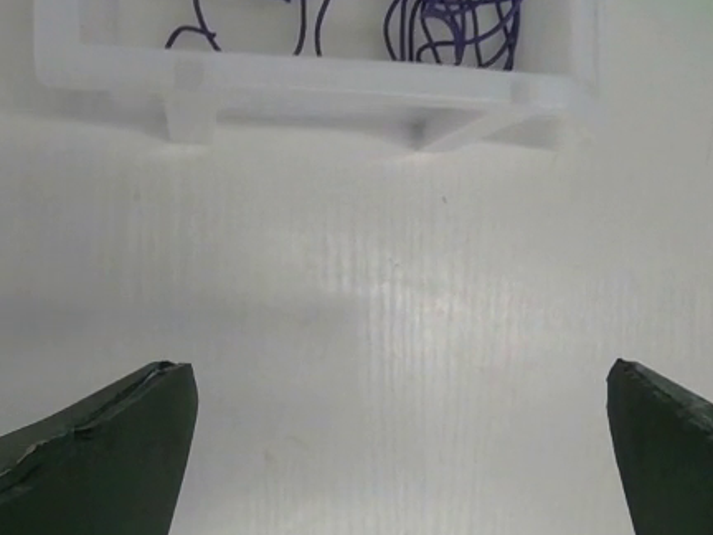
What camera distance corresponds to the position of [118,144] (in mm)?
258

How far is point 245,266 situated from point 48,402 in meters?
0.083

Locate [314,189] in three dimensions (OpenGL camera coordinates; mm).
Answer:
(-16, 29, -273)

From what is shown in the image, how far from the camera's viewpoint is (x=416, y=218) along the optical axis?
0.281 meters

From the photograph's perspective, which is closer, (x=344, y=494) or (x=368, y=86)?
(x=368, y=86)

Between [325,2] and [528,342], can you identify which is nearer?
[325,2]

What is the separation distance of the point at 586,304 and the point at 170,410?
20.5cm

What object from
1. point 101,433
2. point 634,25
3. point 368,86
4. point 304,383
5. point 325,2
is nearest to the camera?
point 101,433

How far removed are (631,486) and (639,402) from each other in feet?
0.056

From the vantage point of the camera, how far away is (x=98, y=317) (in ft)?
0.855

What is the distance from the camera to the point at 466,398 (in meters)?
0.284

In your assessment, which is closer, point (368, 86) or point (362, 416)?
point (368, 86)

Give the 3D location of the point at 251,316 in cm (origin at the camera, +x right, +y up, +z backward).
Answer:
(-3.9, -1.9, -27.0)

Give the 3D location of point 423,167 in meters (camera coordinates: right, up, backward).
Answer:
(0.026, 0.039, -0.281)

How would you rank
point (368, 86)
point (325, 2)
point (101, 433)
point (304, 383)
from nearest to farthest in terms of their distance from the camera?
1. point (101, 433)
2. point (368, 86)
3. point (325, 2)
4. point (304, 383)

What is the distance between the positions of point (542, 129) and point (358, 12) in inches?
3.42

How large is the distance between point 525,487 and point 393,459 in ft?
0.191

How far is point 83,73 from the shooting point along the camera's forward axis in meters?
0.177

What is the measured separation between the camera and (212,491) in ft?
0.876

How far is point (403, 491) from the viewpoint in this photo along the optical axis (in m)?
0.279

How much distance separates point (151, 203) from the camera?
262 mm

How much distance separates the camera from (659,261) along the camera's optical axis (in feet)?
0.986

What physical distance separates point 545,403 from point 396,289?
0.079m
